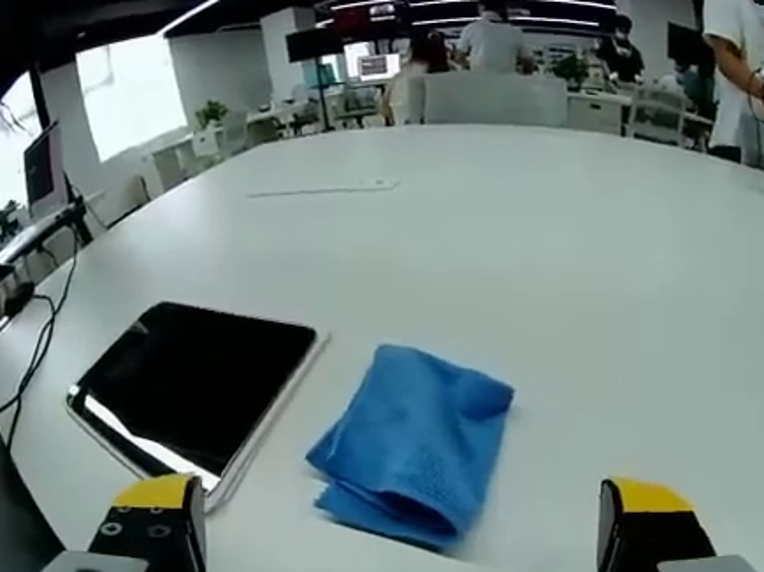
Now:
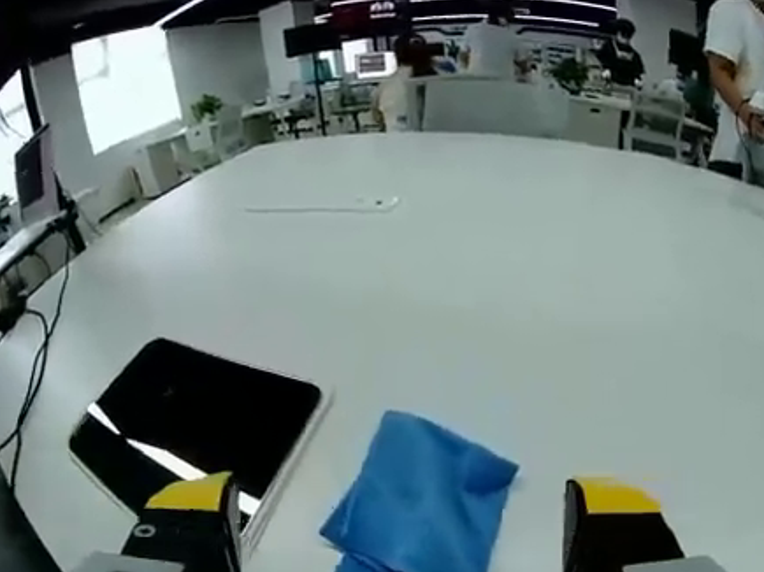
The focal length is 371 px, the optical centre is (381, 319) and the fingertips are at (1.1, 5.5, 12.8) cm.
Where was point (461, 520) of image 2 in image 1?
[457, 445]
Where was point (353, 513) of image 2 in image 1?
[342, 438]
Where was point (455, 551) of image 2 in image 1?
[451, 475]
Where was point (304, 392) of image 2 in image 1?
[300, 334]
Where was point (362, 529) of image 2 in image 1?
[351, 456]
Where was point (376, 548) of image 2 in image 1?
[365, 474]
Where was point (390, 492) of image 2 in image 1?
[382, 422]
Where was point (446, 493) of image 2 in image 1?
[441, 420]
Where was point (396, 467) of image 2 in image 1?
[389, 397]
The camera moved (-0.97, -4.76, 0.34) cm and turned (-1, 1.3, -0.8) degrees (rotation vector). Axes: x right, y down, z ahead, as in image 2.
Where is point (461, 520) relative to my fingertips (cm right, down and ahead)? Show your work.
Same point in image 1: (457, 445)
Lens distortion: too large to triangulate
Depth: about 17.0 cm
Right of the camera: about 4.1 cm
Down from the camera: about 10.5 cm
Offset = (right, down, depth) - fingertips = (4.1, 10.5, 17.0) - (1.1, 5.5, 12.8) = (3.0, 5.0, 4.2) cm
Would the fingertips close on that exact spot? no
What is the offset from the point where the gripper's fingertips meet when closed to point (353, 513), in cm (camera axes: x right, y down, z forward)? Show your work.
Same point in image 1: (342, 438)
Lens distortion: too large to triangulate
Depth: about 18.3 cm
Right of the camera: about -1.5 cm
Down from the camera: about 10.7 cm
Offset = (right, down, depth) - fingertips = (-1.5, 10.7, 18.3) - (1.1, 5.5, 12.8) = (-2.6, 5.2, 5.5) cm
Would the fingertips close on that exact spot? no
